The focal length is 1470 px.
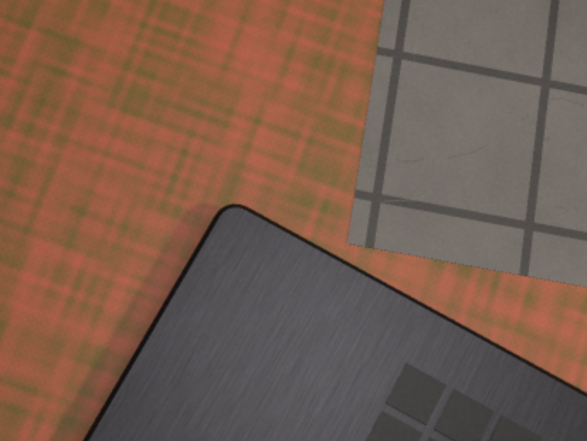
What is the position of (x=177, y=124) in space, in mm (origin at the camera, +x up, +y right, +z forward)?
(36, -43, 542)

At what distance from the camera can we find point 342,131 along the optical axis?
54.8 cm

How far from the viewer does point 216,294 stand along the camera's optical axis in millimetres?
513

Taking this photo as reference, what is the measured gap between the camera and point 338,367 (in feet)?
1.675

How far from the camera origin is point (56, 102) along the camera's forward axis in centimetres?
53.9

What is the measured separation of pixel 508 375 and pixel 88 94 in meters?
0.184

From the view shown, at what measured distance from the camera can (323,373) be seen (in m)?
0.510

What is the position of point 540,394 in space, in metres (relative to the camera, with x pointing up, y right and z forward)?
(-0.061, 0.087, 0.515)

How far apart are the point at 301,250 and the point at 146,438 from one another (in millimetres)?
85

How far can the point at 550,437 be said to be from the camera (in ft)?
1.678

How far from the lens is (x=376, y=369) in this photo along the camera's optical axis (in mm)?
512

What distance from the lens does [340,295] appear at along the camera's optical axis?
518 millimetres

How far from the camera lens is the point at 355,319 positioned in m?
0.516

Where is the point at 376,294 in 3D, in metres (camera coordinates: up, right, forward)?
(-0.026, 0.029, 0.519)
